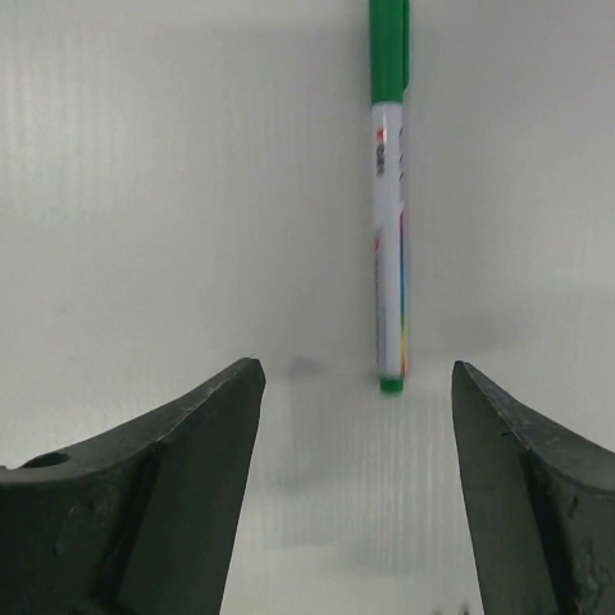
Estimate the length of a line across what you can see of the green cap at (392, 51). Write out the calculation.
True span: about 1.3 cm
Endpoints: (370, 51), (409, 51)
Span in pixels = 409 - 370 = 39 px
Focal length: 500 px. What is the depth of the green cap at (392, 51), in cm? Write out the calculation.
Distance = focal length * true span / span in pixels = 500 * 1.3 / 39 = 16.7 cm
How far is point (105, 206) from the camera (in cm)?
15.8
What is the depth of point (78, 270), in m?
0.160
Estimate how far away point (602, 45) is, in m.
0.181
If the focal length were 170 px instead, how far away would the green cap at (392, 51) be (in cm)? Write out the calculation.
Distance = focal length * true span / span in pixels = 170 * 1.3 / 39 = 5.7 cm
